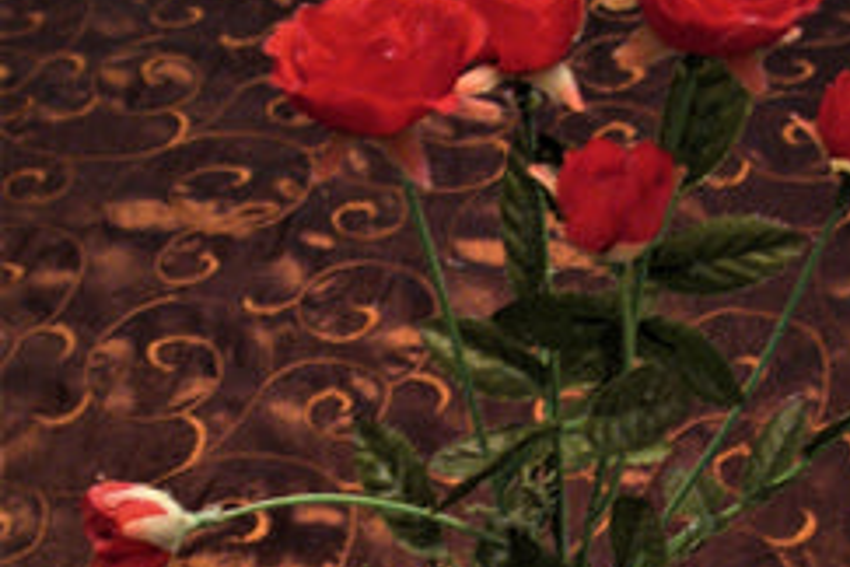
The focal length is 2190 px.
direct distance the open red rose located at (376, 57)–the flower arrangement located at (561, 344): 4.2 in.
